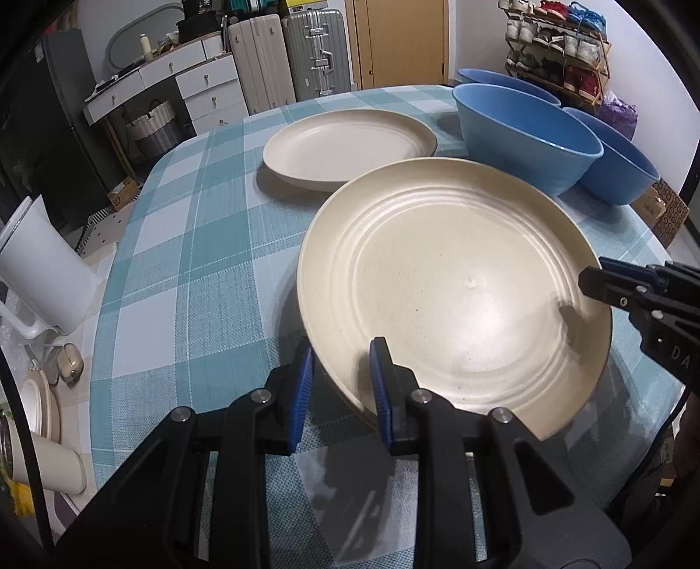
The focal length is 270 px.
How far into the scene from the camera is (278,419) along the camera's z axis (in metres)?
0.070

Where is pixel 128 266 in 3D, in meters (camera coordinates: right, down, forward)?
(-0.288, -0.009, 0.277)

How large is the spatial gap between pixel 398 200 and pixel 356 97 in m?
0.490

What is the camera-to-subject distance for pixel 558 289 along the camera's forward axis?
6.81 inches

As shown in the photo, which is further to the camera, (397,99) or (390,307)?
(397,99)

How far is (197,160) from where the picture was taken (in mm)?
438

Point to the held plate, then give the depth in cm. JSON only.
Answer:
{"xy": [455, 289], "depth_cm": 18.9}

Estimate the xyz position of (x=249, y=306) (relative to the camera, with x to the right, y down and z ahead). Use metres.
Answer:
(-0.081, 0.029, 0.223)

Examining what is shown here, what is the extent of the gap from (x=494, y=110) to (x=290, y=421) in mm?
436

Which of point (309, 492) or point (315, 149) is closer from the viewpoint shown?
point (309, 492)

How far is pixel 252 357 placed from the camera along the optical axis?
0.193 metres

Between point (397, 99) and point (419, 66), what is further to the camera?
point (419, 66)

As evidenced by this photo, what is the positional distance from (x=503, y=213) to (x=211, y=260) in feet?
0.989

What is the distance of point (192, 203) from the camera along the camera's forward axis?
1.117 ft

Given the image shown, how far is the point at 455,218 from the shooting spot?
0.734ft

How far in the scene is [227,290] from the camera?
0.775 feet

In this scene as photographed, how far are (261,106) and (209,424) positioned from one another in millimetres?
2140

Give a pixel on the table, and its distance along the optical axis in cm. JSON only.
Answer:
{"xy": [184, 271], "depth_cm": 25.8}

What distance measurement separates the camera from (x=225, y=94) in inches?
58.73
